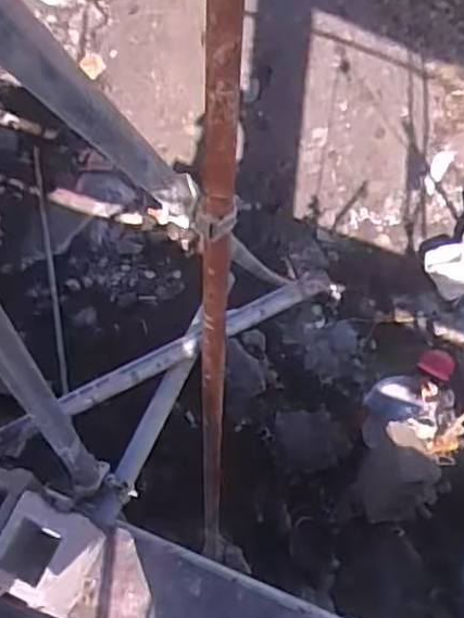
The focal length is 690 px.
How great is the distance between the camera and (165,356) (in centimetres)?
136.5

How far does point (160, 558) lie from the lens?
3.732 ft

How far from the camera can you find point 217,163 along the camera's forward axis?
0.968 m

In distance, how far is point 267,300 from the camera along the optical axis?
4.729 ft

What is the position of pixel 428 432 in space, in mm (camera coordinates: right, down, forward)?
(483, 310, 1709)

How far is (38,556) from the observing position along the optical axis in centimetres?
103.2

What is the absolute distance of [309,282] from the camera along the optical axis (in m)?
1.439

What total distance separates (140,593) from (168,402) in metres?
0.389

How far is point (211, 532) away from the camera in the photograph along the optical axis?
2.061 meters

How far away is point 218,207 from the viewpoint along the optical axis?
102.7 cm

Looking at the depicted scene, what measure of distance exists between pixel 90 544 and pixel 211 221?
1.757ft

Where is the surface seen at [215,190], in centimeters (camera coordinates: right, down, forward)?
(-2.5, -16.7, 100.3)

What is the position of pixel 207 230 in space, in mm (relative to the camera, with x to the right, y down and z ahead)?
(-40, -118, 1072)

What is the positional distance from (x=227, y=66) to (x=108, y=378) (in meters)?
0.682

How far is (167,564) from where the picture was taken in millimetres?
1132
